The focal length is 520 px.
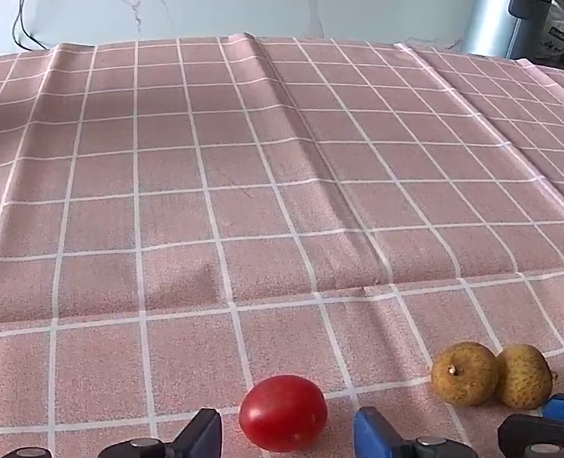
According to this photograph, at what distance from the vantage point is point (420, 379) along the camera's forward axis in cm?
20.5

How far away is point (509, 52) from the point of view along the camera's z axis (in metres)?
1.517

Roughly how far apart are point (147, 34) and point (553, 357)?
1.596 m

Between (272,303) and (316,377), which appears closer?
(316,377)

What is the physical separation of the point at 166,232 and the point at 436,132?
0.751 feet

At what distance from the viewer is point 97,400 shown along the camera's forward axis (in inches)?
7.13

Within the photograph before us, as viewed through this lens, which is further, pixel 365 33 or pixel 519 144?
pixel 365 33

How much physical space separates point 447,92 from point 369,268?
0.271 m

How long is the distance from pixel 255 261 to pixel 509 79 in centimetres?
41.8

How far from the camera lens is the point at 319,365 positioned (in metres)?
0.206

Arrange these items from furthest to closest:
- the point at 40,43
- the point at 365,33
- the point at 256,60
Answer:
the point at 365,33 → the point at 40,43 → the point at 256,60

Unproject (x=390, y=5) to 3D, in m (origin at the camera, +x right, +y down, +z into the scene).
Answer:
(0.374, -0.799, 1.698)

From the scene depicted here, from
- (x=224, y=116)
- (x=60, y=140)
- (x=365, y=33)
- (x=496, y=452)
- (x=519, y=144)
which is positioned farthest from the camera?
(x=365, y=33)

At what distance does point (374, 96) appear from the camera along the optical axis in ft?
1.365

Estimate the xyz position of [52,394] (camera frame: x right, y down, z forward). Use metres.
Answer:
(-0.090, 0.062, 0.180)

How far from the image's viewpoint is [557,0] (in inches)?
81.88

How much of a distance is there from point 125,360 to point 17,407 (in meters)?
0.049

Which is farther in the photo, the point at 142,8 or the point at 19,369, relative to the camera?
the point at 142,8

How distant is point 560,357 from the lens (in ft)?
0.728

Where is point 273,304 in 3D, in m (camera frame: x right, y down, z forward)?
(-0.004, 0.034, 0.229)

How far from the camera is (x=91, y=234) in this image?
0.829 feet

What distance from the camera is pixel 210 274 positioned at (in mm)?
237

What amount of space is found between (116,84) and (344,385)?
30.6 cm
